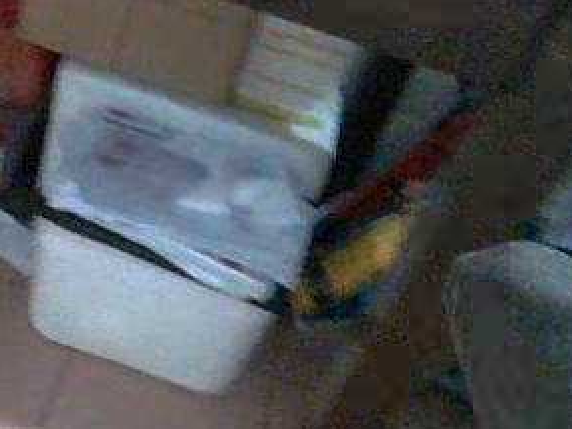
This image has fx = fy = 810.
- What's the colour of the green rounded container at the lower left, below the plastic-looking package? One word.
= White
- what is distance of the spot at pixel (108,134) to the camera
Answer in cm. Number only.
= 100.3
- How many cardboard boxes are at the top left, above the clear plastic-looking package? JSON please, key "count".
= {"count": 1}
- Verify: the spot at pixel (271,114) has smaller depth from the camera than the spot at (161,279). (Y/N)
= N
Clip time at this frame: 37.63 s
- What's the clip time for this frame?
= The clip time at this frame is 37.63 s.
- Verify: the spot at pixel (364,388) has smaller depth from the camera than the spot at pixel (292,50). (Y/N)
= Y
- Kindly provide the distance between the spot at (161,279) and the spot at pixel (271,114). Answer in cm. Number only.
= 30.1
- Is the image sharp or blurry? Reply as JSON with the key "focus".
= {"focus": "blurry"}
